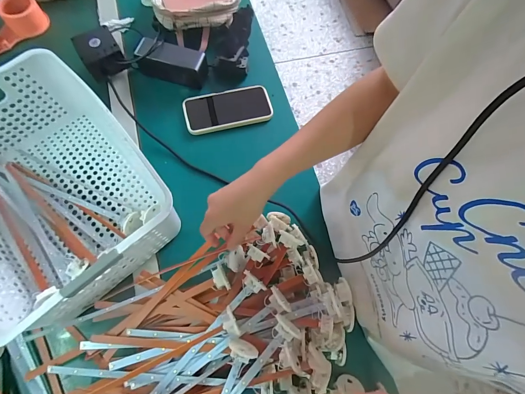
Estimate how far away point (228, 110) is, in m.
0.552
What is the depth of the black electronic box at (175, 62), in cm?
55.7
